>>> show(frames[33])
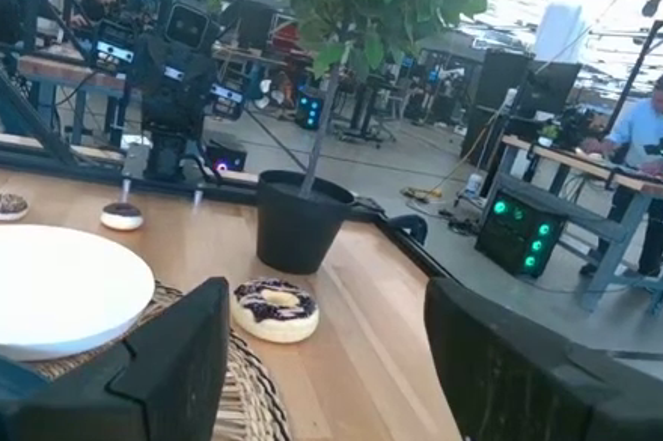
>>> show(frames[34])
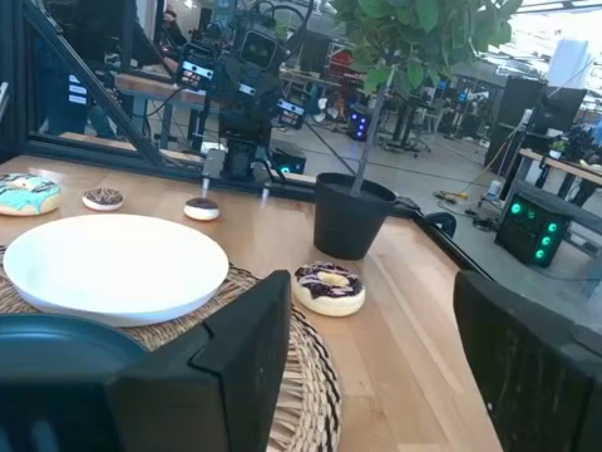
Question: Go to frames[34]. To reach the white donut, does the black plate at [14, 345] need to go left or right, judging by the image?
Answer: Right.

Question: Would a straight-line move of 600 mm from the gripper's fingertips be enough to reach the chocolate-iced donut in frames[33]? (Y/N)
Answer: Y.

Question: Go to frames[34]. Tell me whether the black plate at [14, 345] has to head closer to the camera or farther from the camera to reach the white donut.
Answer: Farther.

